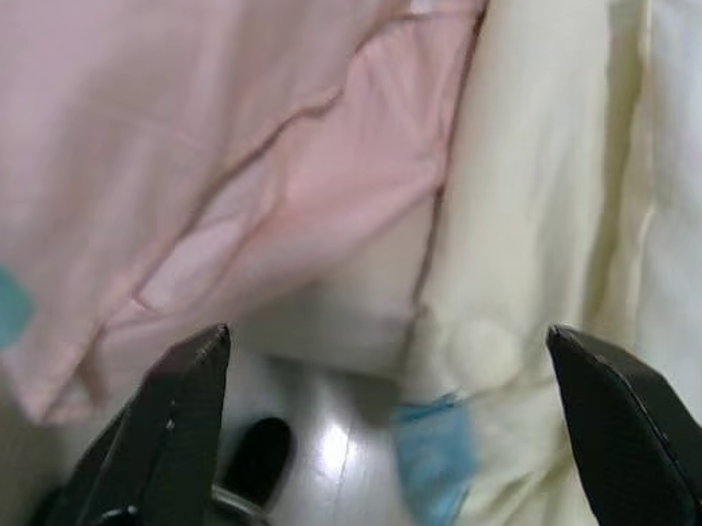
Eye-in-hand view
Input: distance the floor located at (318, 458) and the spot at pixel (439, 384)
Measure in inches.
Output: ~18.2 in
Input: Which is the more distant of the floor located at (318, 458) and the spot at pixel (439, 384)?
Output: The floor located at (318, 458)
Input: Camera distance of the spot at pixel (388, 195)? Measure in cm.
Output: ~27.7 cm
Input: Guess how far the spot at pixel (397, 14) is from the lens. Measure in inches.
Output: ~11.8 in
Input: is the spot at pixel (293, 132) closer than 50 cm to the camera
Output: Yep
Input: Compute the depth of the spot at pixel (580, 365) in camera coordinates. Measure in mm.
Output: ~100 mm
